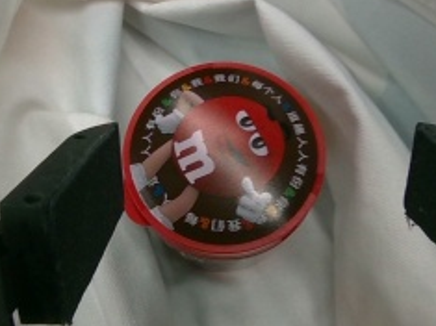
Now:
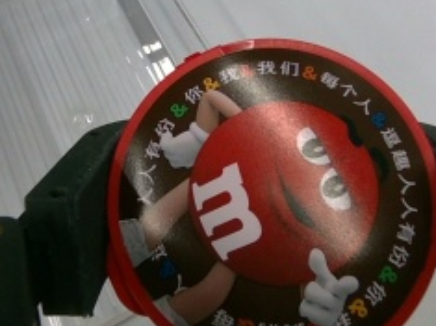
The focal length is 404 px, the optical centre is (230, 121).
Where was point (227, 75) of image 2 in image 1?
moved
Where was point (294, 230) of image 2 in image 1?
moved
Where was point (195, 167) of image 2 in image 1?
moved
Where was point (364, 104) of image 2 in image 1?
moved
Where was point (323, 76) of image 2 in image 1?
moved
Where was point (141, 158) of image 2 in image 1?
moved
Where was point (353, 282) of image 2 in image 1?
moved
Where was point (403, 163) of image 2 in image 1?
moved
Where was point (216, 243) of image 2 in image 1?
moved
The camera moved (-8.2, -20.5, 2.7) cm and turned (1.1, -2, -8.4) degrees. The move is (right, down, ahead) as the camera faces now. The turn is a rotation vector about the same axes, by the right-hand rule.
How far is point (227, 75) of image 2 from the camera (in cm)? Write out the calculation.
Match in image 1: it moved, so can't triangulate
Depth by eye ≈ 7.8 cm
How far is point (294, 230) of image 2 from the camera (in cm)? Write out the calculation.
Match in image 1: it moved, so can't triangulate
Depth by eye ≈ 7.3 cm
